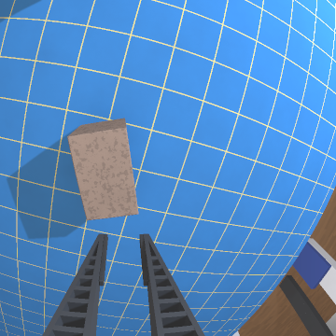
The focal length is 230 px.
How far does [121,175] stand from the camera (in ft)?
0.656

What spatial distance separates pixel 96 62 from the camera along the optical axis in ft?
0.737

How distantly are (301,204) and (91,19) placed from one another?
0.423m

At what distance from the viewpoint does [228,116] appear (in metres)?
0.277

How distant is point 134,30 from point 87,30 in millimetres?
54

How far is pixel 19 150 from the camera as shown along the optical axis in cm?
23.7

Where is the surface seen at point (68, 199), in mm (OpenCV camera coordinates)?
(-128, 41, 271)

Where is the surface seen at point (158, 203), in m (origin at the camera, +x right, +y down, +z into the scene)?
(-0.013, 0.048, 0.298)

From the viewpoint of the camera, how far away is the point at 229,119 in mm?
278

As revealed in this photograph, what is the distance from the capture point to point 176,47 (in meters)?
0.237

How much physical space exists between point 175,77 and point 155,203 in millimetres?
161

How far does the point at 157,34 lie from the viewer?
0.228 m

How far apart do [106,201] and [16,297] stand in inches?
13.31

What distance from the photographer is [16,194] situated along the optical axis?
0.834 ft

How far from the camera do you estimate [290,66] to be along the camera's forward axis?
27.1 centimetres

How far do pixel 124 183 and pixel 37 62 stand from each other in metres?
0.173

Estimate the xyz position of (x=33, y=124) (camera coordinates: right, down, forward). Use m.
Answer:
(-0.159, -0.053, 0.231)
